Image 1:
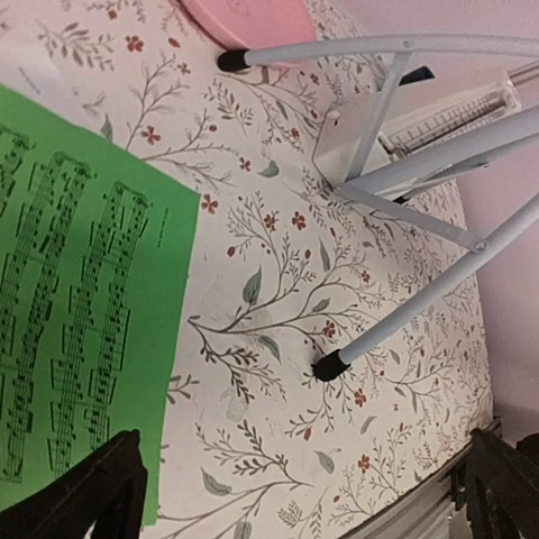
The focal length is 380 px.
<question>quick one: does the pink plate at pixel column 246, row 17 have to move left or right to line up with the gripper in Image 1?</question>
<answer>right</answer>
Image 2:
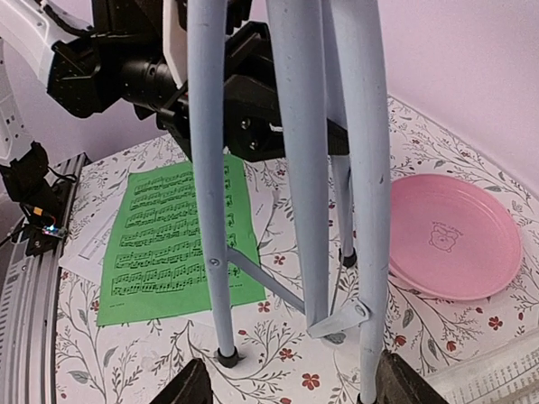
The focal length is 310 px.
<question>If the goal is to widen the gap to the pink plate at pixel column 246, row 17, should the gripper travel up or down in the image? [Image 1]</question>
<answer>down</answer>
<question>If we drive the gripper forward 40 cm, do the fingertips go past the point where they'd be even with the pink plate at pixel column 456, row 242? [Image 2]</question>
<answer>yes</answer>
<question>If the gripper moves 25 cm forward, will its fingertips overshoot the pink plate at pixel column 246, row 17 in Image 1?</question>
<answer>no</answer>
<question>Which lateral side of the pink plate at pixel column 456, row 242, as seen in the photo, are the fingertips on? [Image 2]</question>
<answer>left</answer>
